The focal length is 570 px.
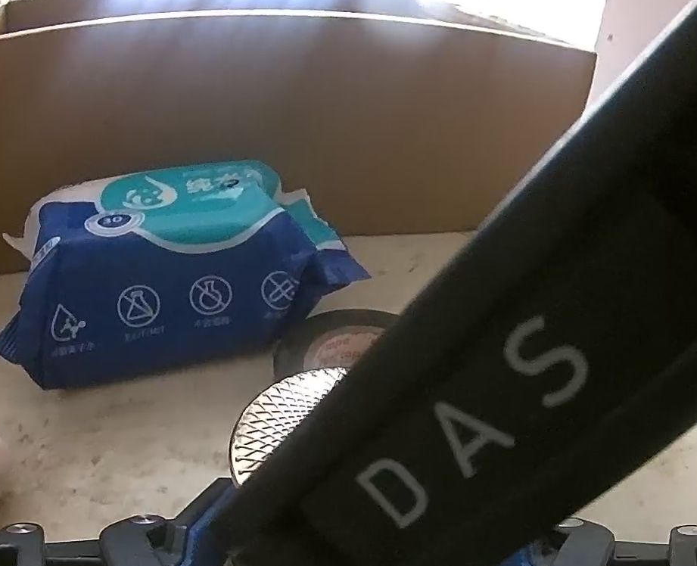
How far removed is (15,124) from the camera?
0.221 meters

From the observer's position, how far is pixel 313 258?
0.214 metres

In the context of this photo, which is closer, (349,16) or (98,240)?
(98,240)

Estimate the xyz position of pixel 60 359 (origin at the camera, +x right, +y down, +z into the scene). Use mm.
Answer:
(-108, 26, 192)

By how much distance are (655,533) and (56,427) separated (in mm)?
227

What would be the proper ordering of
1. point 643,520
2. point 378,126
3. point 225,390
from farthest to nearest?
point 378,126 > point 225,390 > point 643,520

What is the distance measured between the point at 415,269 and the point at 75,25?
0.206 m

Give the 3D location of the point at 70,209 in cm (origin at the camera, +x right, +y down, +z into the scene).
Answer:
(-10.8, -3.1, 20.3)

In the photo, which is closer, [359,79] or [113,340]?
[113,340]

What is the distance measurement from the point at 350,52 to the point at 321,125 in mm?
39

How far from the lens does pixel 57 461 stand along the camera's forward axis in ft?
0.584

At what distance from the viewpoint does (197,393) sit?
0.700 feet

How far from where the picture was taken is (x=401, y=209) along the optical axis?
0.317 meters

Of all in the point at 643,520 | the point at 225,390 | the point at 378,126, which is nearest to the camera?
the point at 643,520

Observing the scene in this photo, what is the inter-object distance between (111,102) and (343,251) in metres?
0.126

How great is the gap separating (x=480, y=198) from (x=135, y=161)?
193 millimetres

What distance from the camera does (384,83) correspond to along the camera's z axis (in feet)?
0.881

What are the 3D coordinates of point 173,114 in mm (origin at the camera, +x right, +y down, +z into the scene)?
(-80, -79, 247)

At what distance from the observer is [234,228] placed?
20.3cm

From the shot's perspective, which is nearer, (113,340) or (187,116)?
(113,340)

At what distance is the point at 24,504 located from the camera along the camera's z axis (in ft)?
0.527

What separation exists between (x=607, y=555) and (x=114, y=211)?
0.194 m

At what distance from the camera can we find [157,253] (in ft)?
0.635
